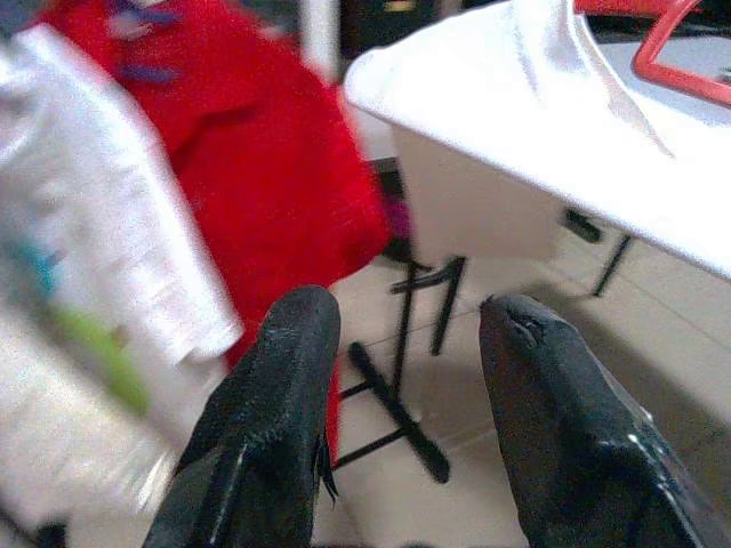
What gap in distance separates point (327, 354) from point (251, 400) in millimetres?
20

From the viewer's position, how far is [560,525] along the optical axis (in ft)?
0.22

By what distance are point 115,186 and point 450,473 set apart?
823 millimetres

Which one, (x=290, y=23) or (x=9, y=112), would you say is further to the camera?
(x=290, y=23)

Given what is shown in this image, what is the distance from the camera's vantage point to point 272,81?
0.41 metres

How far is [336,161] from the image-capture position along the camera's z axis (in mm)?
430

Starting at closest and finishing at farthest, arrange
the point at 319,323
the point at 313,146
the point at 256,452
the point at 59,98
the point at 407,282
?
the point at 256,452 < the point at 319,323 < the point at 59,98 < the point at 313,146 < the point at 407,282

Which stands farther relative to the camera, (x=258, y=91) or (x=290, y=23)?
(x=290, y=23)

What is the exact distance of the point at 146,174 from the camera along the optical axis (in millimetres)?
338

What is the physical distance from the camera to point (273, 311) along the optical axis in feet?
0.28

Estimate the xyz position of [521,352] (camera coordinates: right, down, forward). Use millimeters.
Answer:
(25, 13, 77)

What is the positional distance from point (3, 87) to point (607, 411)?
41.8 cm

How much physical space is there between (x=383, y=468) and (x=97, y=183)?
775mm

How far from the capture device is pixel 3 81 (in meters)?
0.32

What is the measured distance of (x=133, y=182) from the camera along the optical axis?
34.0cm

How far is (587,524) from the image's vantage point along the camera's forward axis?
0.06 meters

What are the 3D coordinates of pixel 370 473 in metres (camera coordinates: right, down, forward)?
(-0.001, 0.391, 0.916)

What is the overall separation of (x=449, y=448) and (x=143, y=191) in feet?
2.72

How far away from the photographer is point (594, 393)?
0.211 feet

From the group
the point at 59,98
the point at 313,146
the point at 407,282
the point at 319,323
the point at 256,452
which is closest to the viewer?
the point at 256,452

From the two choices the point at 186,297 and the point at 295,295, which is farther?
the point at 186,297

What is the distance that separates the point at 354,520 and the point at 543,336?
89.0cm

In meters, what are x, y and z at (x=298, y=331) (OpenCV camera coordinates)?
(-0.012, 0.009, 0.077)
